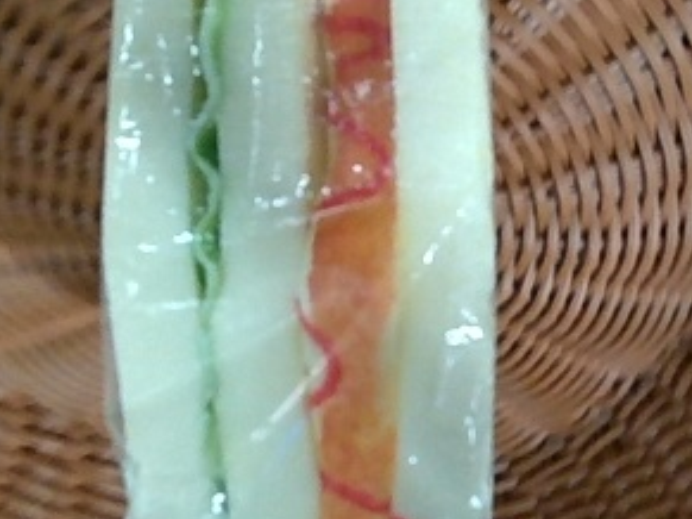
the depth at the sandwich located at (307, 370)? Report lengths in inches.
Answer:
That's 4.4 inches.
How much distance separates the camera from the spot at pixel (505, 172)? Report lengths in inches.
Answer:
Depth: 8.0 inches.
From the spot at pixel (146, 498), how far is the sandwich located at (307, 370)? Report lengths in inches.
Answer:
Roughly 1.0 inches in a straight line.
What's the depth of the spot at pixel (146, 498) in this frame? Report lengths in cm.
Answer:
The spot at pixel (146, 498) sits about 11.8 centimeters away.
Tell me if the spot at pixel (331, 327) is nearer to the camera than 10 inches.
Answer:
yes
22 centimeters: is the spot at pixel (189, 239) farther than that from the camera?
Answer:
no
